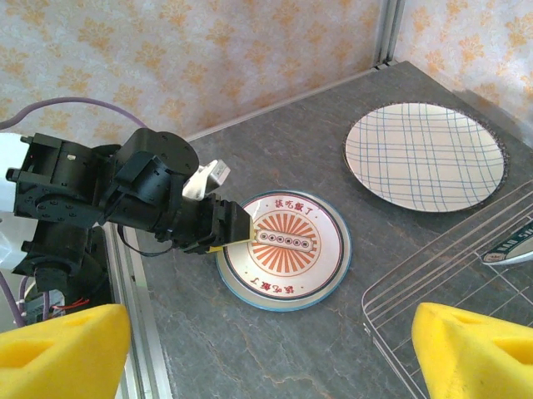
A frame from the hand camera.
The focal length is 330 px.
Input: Compute the norm of the vector from the blue-grid plate near (425, 154) to the dish rack near (433, 275).
[1] 21.7 cm [2] 14.6 cm
Output: [1] 21.7 cm
Input: Quick check: the blue-grid plate wider than 36 cm?
[1] Yes [2] No
Output: [2] No
Input: So which is further, the blue-grid plate or the dish rack?
[1] the dish rack [2] the blue-grid plate
Output: [2] the blue-grid plate
